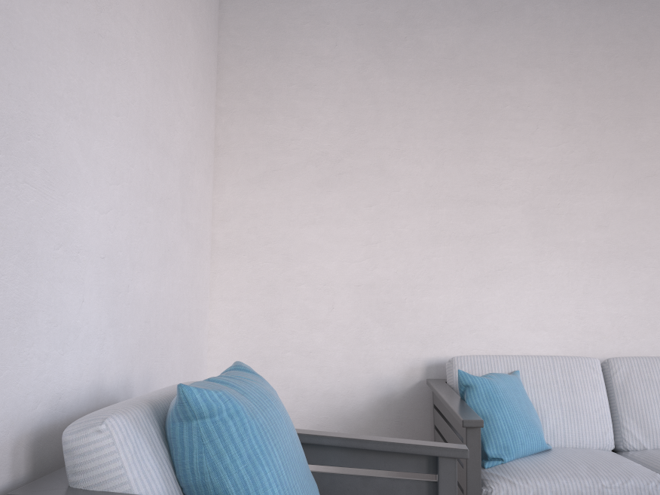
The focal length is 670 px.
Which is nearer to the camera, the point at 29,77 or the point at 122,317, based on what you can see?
the point at 29,77

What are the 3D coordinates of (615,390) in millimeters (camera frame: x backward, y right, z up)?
(-2797, 1202, -603)

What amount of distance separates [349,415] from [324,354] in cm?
29

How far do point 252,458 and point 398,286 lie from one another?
6.18 feet

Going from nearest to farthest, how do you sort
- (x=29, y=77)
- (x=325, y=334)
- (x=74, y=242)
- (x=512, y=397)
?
1. (x=29, y=77)
2. (x=74, y=242)
3. (x=512, y=397)
4. (x=325, y=334)

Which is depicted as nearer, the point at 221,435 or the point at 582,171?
the point at 221,435

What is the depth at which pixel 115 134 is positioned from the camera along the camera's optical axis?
5.60ft

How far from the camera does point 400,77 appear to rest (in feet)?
10.4

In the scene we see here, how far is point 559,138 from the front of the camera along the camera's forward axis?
314cm

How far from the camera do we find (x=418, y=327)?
3052 mm

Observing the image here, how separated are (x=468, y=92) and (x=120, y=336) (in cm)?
208

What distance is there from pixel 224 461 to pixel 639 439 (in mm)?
2104

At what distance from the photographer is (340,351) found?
3.04 metres

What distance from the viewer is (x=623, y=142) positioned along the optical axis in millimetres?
3139

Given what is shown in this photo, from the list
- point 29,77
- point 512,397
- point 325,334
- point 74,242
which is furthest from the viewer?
point 325,334

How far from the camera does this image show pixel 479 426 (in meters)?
2.18

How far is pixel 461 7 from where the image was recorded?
320 cm

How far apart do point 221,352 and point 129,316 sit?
1.22m

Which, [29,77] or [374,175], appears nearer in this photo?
[29,77]

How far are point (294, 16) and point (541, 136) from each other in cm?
131

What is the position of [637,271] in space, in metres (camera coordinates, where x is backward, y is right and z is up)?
(-3.08, 1.43, -0.11)

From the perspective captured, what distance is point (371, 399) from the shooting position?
119 inches

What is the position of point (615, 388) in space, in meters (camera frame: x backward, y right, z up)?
(-2.80, 1.21, -0.59)
